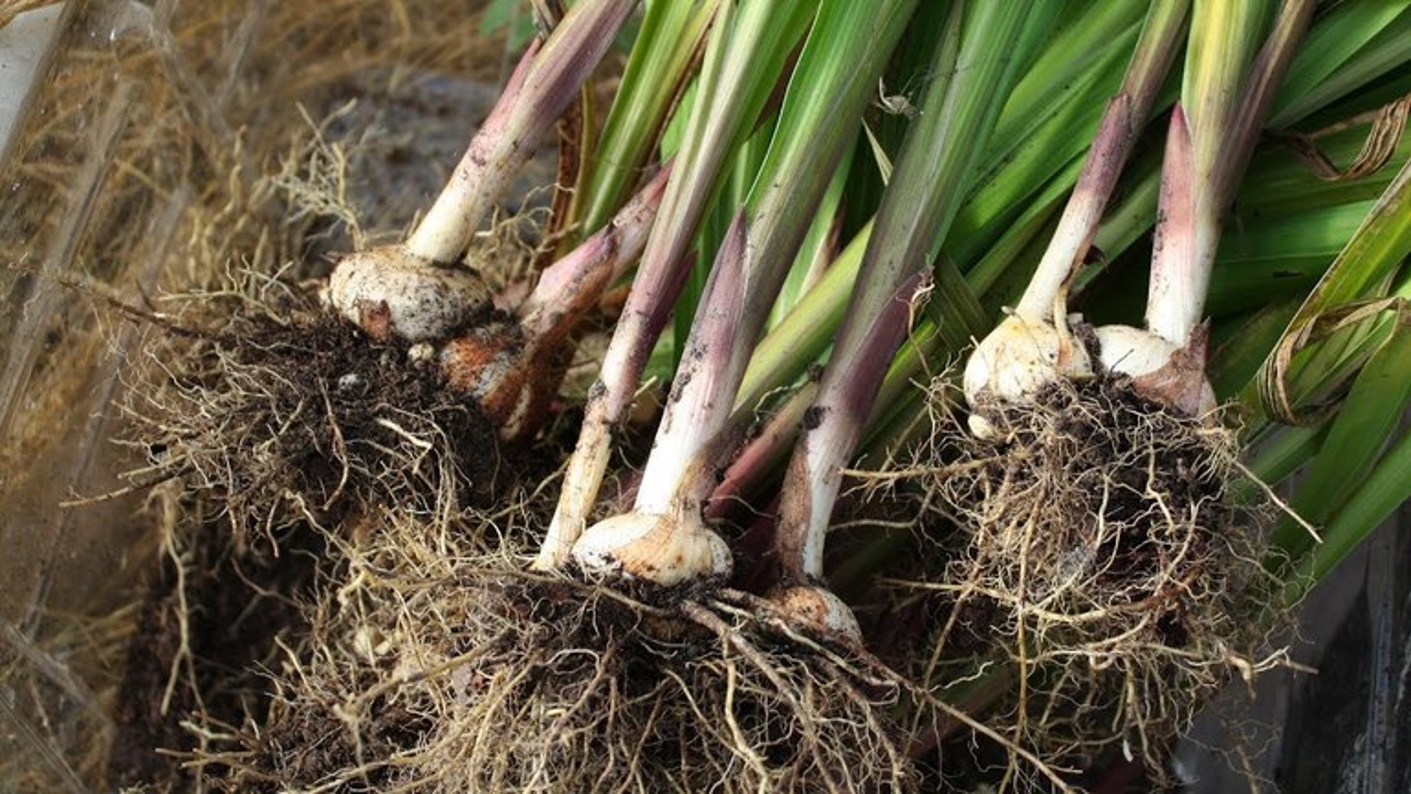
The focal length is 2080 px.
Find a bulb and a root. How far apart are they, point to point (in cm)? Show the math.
Bulb: at (653, 549), depth ≈ 44.0 cm
Root: at (1094, 569), depth ≈ 44.4 cm
Gap across the image ≈ 9.4 cm
Depth gap = 44.4 - 44.0 = 0.4 cm
Distance = √(gap across the image² + depth gap²) = √(9.4² + 0.4²) = 9.4 cm
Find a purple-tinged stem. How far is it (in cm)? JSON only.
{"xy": [838, 430], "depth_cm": 46.8}
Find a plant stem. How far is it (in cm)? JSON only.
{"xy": [548, 321], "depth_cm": 50.3}
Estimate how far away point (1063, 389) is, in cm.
44.3
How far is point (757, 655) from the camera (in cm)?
43.4
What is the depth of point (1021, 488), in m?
0.446
